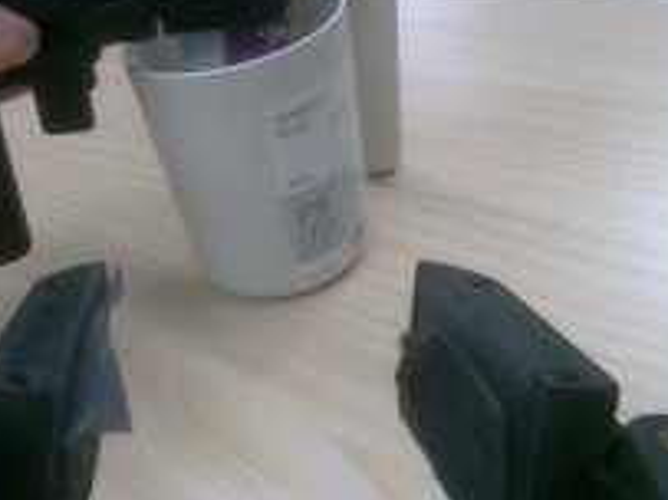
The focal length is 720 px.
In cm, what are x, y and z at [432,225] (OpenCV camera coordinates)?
(3.7, -0.9, 29.4)

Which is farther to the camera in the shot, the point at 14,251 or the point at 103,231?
the point at 103,231

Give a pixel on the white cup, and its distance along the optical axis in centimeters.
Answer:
[264, 146], 22.3 centimeters

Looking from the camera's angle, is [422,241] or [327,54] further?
[422,241]

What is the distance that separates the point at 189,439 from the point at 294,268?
72 mm

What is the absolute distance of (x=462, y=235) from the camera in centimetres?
28.7

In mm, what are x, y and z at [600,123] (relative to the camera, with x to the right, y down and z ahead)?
(111, -54, 333)

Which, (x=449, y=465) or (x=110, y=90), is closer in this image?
(x=449, y=465)

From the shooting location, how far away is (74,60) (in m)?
0.20

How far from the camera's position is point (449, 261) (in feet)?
0.91

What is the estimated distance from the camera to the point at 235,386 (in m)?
0.24

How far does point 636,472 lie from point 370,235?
22.5 centimetres

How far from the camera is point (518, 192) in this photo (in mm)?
303

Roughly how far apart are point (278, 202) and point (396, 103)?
0.317ft

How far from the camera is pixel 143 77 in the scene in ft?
0.73

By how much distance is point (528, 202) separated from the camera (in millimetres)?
297

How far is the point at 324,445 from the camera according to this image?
219 millimetres

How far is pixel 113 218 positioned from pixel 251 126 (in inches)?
5.38
